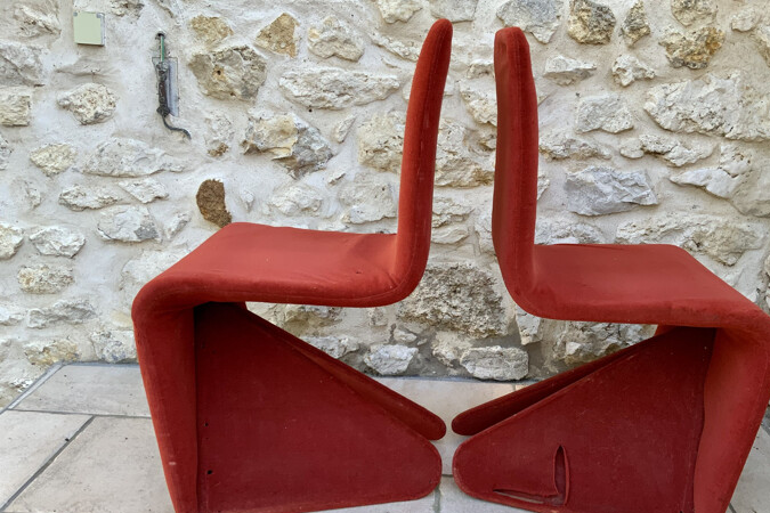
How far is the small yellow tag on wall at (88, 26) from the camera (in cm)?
204.5
